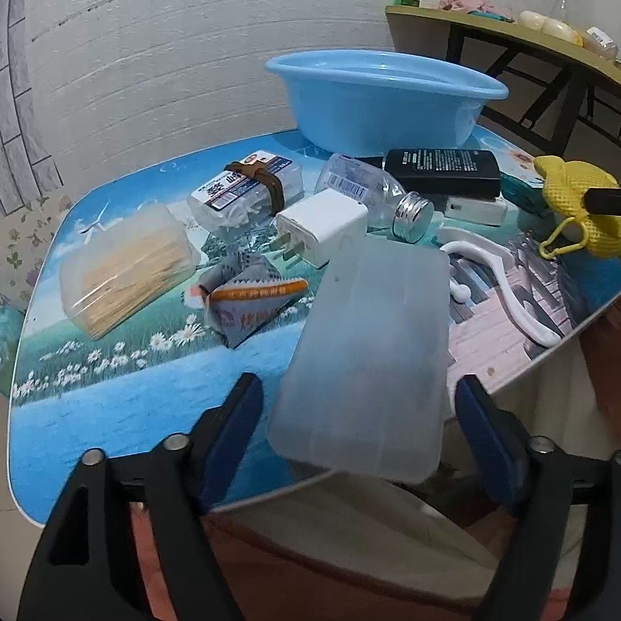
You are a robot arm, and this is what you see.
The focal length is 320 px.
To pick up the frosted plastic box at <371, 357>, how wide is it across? 58 mm
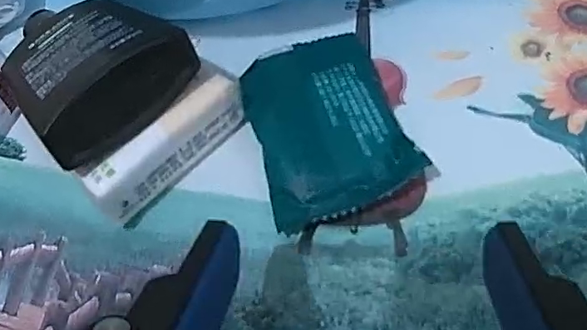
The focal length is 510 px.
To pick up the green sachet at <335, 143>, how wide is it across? 47 mm
